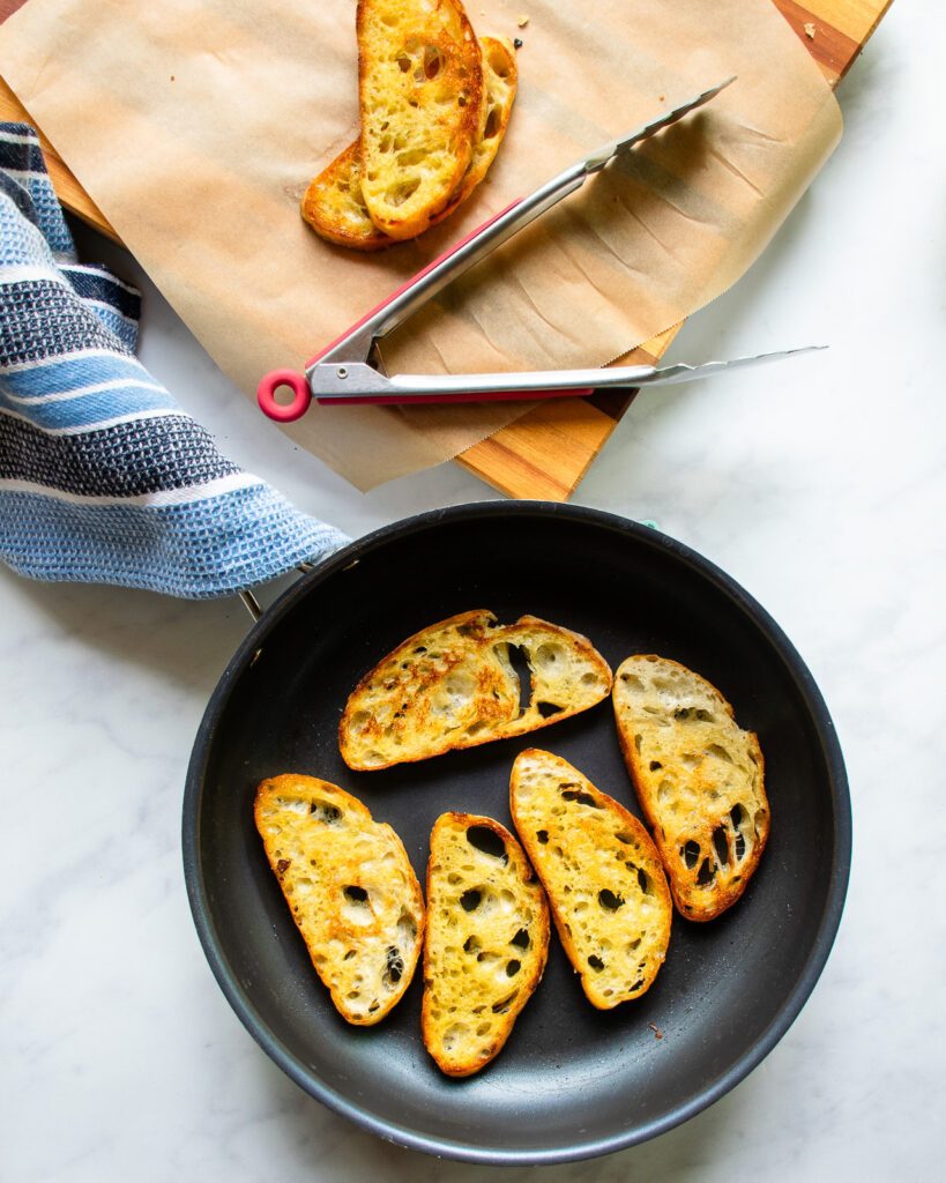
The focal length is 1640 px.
What distance is the spot at pixel column 132, row 940 from the camera at, in centimetres?
about 76.5 centimeters
Give the 3D distance separating the toasted bread slice located at column 466, row 690 and the stainless steel tong arm located at column 509, row 385. Measure in centimetres.
about 14.0 centimeters
Work out how far the metal tongs located at column 360, row 343 is from the black frying pan located at column 557, row 1032. Measure in centimetres.
about 32.1 centimeters
How far away from the viewer does the pan rim sit, in centimetres?
about 70.6 centimeters
what is distance of the metal tongs to the camera
Measure in centimetres.
about 72.5 centimeters
